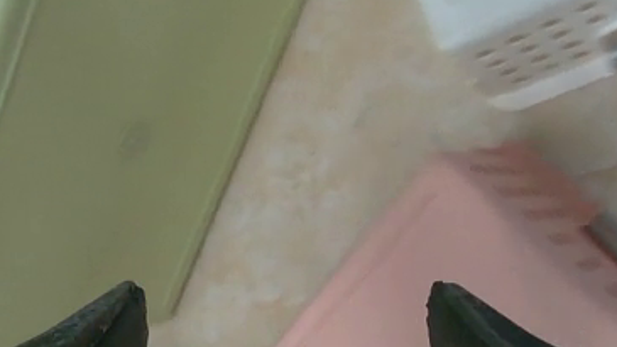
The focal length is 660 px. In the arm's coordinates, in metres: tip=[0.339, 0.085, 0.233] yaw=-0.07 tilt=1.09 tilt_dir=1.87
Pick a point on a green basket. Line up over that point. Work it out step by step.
Green basket: pixel (88, 12)
Going straight down, the gripper lands at: (493, 284)
Error right in the image ~ -0.169 m
Error up in the image ~ 0.126 m
Image right, in the arm's axes = (cos(yaw), sin(yaw)) = (cos(-0.07), sin(-0.07)) = (0.998, -0.070)
Image up, in the arm's axes = (-sin(yaw), cos(yaw)) = (0.070, 0.998)
Move = error right * image right + error up * image up = -0.169 * (0.998, -0.070) + 0.126 * (0.070, 0.998) = (-0.160, 0.138) m
Goal = tip + move = (0.339, 0.085) + (-0.160, 0.138) = (0.179, 0.223) m
Distance to move = sqrt((-0.160)**2 + 0.138**2) = 0.211 m
Lined up before moving (within 0.02 m)? 0.211 >= 0.02, so no
